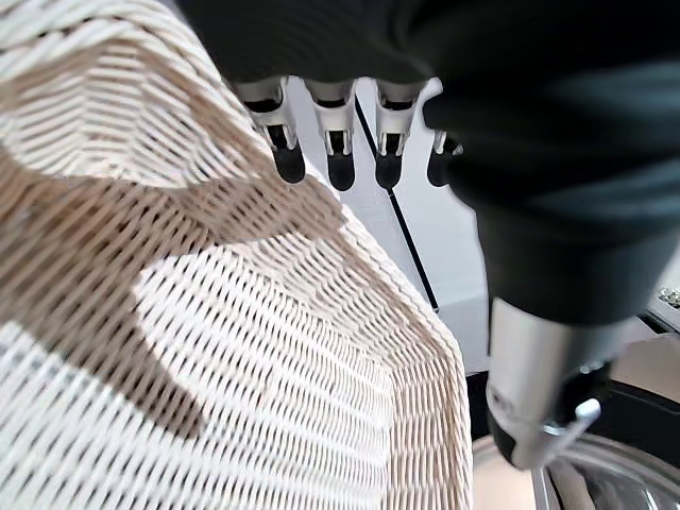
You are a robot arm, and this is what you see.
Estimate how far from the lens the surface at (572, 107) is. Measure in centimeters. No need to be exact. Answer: 4cm
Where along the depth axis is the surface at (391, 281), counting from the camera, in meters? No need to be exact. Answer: 0.24m
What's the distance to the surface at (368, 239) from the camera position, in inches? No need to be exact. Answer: 9in
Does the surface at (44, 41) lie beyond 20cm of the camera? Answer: no
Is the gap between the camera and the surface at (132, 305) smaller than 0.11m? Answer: no
